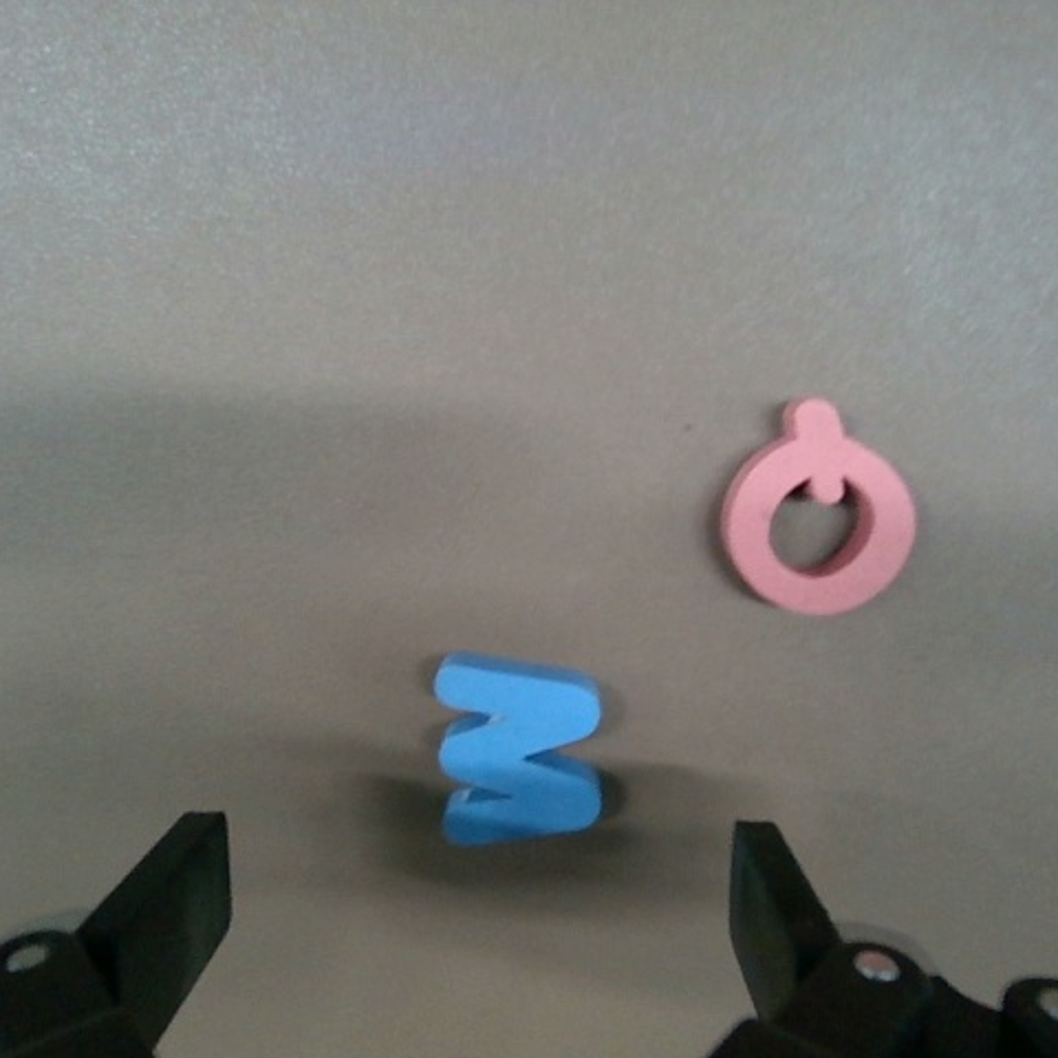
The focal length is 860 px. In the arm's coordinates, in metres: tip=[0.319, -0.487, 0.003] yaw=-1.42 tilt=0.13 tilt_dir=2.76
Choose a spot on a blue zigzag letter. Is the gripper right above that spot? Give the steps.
Blue zigzag letter: pixel (519, 750)
Where the gripper would land: (485, 848)
Gap right in the picture ≈ 0.007 m
Gap up in the picture ≈ 0.020 m
Picture right, in the arm's axes = (cos(yaw), sin(yaw)) = (cos(-1.42), sin(-1.42)) = (0.150, -0.989)
Picture up, in the arm's axes = (-sin(yaw), cos(yaw)) = (0.989, 0.150)
Move = gap right × picture right + gap up × picture up = 0.007 × (0.150, -0.989) + 0.020 × (0.989, 0.150) = (0.021, -0.004) m
Target = tip + move = (0.319, -0.487) + (0.021, -0.004) = (0.340, -0.491) m
Distance to move = √(0.021² + (-0.004)²) = 0.021 m
Lined up (within 0.02 m)? 0.021 ≥ 0.02, so no
